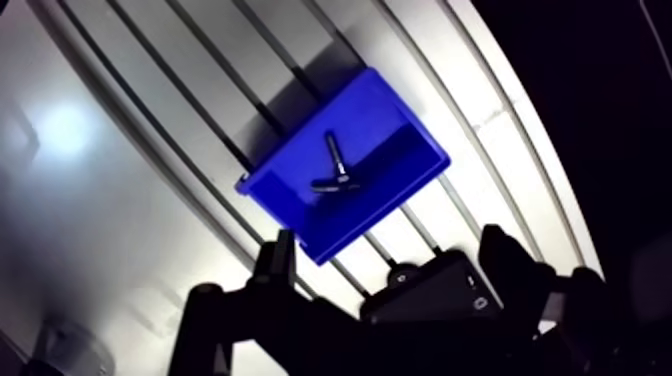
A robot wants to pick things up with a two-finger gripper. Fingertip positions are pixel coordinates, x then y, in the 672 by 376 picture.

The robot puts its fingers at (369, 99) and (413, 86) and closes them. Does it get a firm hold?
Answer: No

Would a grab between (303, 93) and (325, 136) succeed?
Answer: Yes

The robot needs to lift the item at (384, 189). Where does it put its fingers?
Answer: [[290, 117], [311, 138]]

